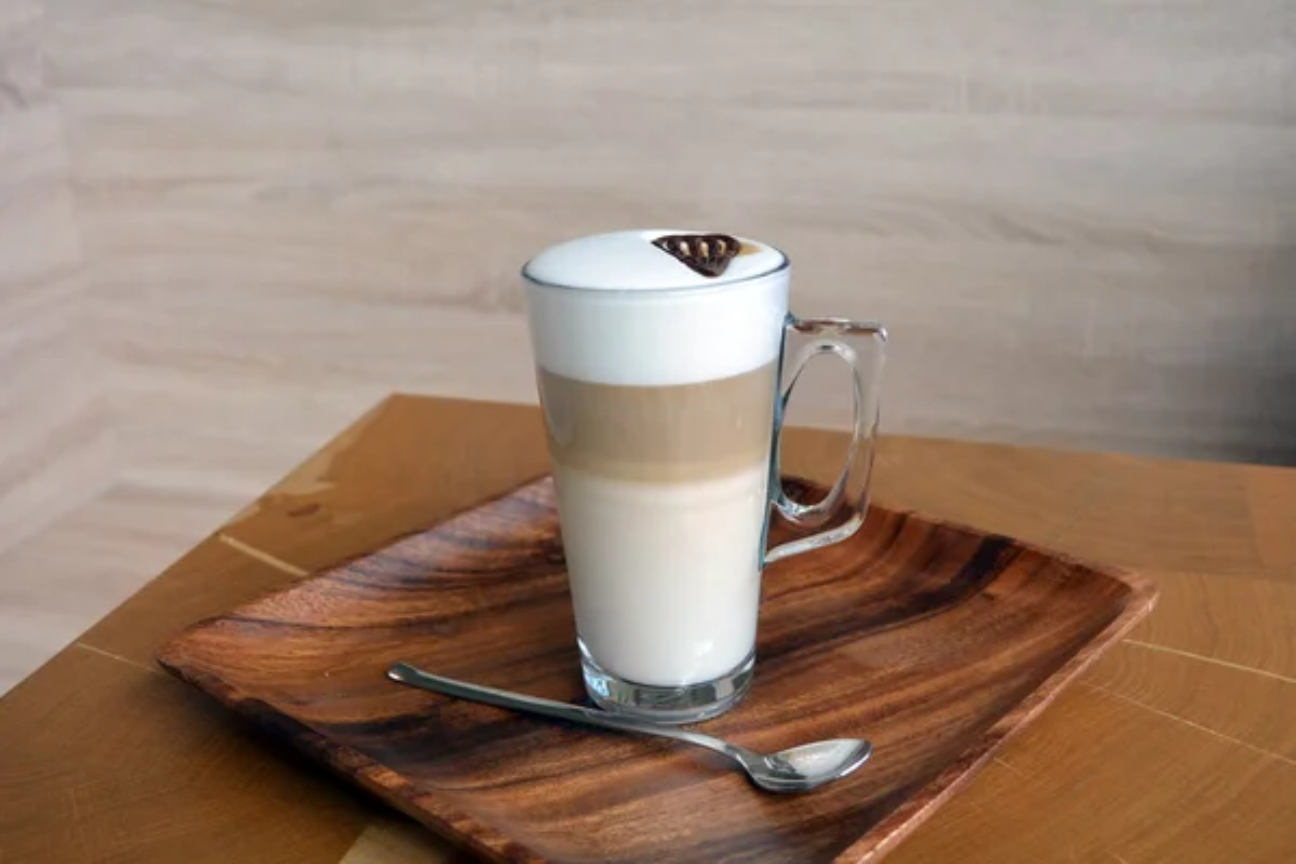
please estimate depth for the metal spoon
[inches]
24.9

What's the depth of the spoon handle at x=543, y=707 in this frame, in inches?
26.3

If I'm looking through this camera, how far away is the espresso layer at x=659, y=426, in inches?
25.2

Distance of the spoon handle at x=543, y=707 relative to the metal spoon at x=754, y=763, in inches?
3.0

How far does the glass mug lie from the point of view of this shot, in inches?
25.4

I want to know how far the glass handle at x=860, y=433 is from the camera. [inches]
27.5

depth of the milk foam layer at x=655, y=316
[inches]
24.5

Range to the surface at x=569, y=322, in inches?
24.9

